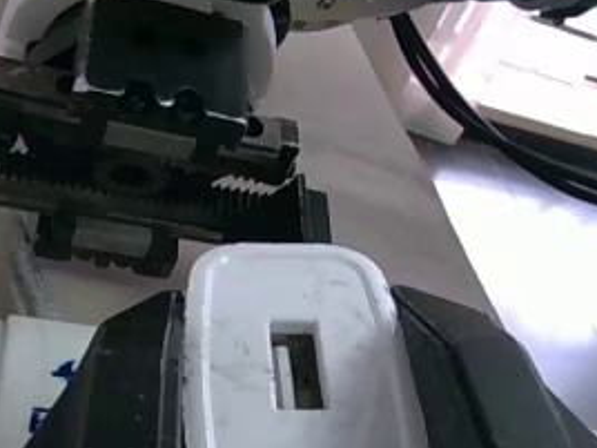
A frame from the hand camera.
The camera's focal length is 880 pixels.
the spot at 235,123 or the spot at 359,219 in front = spot at 235,123
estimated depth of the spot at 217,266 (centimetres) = 9.5
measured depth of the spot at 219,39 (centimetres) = 18.7
